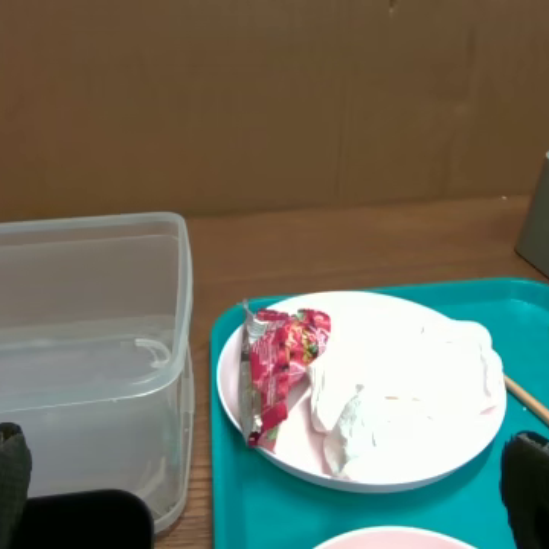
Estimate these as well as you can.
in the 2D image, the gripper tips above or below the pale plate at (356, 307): below
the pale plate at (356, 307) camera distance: 39.8 centimetres
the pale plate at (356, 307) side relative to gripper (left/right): right
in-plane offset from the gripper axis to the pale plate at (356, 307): right 7.0 centimetres, down 12.5 centimetres
